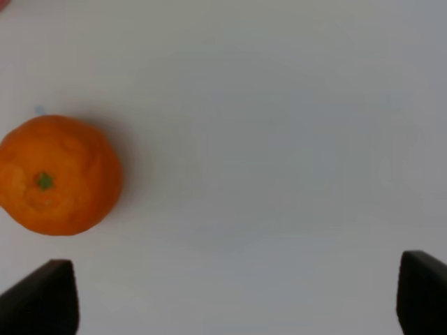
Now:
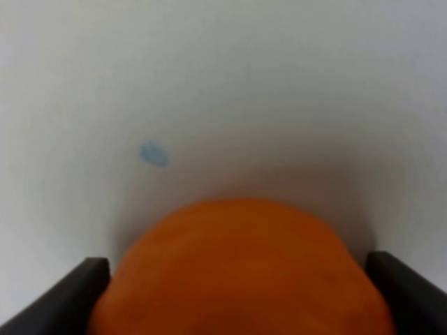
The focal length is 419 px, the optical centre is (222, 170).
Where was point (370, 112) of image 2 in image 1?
[135, 98]
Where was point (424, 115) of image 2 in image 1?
[156, 102]
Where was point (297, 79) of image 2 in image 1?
[106, 82]
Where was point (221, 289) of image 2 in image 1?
[51, 124]
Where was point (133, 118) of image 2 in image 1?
[38, 91]
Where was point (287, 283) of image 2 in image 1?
[75, 125]
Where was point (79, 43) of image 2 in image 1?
[22, 60]
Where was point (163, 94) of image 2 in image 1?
[52, 83]
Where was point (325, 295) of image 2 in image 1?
[89, 132]
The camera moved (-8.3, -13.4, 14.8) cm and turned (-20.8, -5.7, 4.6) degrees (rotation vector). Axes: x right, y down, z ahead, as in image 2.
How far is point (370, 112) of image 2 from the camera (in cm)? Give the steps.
Same point in image 1: (135, 98)
Lens distortion: small
Corrected for the turn = (135, 98) rotated by (20.8, 5.7, -4.6) degrees = (156, -67)
Parallax in x = 156 - 370 = -214 px
Pixels from centre = 156 - 222 = -66 px
Depth = (focal length · move right - pixels from centre · move ahead) / parallax = (419 · (-8.3) - (-66) · 14.8) / (-214) = (-3477.7 - (-976.8)) / (-214) = -2500.9 / (-214) = 11.7 cm
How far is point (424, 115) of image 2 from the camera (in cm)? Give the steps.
Same point in image 1: (156, 102)
Lens distortion: small
Corrected for the turn = (156, 102) rotated by (20.8, 5.7, -4.6) degrees = (180, -65)
Parallax in x = 180 - 424 = -244 px
Pixels from centre = 180 - 222 = -42 px
Depth = (focal length · move right - pixels from centre · move ahead) / parallax = (419 · (-8.3) - (-42) · 14.8) / (-244) = (-3477.7 - (-621.6)) / (-244) = -2856.1 / (-244) = 11.7 cm
